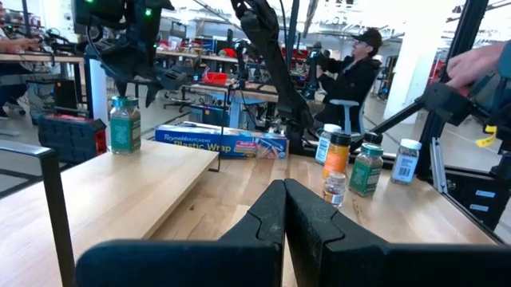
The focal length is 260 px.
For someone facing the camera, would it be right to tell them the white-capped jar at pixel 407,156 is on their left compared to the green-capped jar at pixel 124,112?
yes
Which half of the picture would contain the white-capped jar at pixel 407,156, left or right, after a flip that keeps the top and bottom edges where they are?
left
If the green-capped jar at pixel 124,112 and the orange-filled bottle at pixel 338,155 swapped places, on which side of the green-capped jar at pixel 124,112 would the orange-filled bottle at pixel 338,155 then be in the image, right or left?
left
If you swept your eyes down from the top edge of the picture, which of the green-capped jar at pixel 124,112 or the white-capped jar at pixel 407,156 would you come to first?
the green-capped jar
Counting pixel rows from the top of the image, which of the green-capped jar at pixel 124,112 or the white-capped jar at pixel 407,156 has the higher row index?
the white-capped jar
